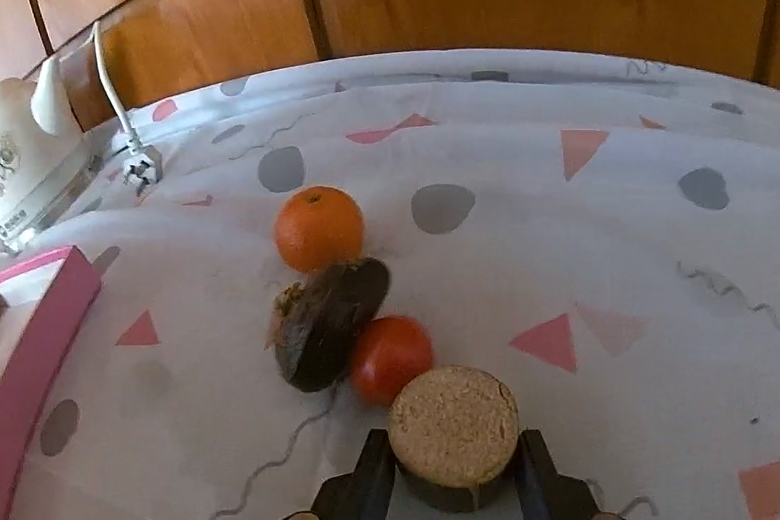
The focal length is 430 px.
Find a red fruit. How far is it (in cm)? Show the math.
Location: (392, 357)
Opposite edges: (354, 388), (422, 326)
Size in pixels = sqrt((422 - 354)^2 + (388 - 326)^2) = 92 px
Physical size ≈ 2.8 cm
Distance from the camera = focal length * physical size / size in pixels = 430 * 2.8 / 92 = 13.1 cm
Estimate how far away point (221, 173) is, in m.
0.229
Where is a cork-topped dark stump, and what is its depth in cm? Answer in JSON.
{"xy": [453, 438], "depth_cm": 10.6}
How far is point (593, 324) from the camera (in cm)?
15.4
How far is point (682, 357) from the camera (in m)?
0.141
